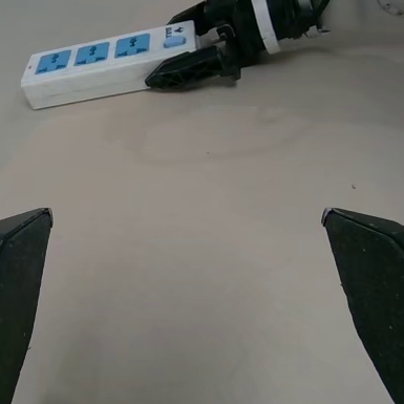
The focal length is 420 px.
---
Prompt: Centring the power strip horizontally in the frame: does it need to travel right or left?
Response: right

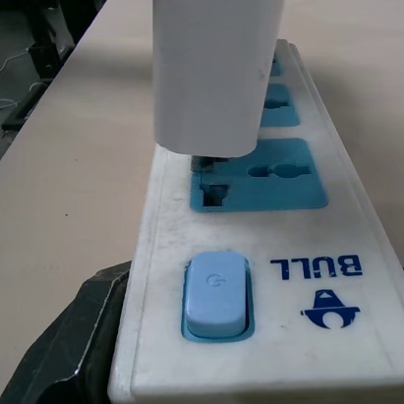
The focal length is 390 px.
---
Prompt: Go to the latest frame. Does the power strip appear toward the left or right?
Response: right

